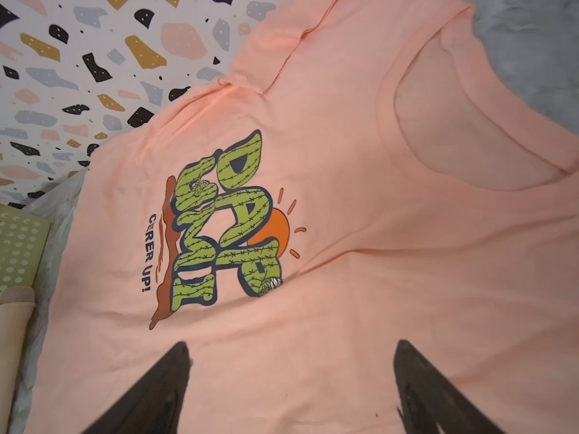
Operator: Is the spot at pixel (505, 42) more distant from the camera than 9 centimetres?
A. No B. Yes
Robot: B
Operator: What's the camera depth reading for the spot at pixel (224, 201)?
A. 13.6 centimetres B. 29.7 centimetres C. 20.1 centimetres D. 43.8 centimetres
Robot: B
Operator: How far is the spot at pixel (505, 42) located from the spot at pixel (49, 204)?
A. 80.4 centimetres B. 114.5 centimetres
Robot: A
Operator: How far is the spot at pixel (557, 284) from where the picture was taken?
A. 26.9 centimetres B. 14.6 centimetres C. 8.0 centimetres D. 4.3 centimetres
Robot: B
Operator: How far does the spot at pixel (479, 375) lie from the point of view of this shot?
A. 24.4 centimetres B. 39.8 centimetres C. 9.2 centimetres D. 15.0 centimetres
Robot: D
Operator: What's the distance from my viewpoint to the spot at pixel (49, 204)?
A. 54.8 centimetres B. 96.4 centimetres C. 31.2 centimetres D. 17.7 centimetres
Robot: A
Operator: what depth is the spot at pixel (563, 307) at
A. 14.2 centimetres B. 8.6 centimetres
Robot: A
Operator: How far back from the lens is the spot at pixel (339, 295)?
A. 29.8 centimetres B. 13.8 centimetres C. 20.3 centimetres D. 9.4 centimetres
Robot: C
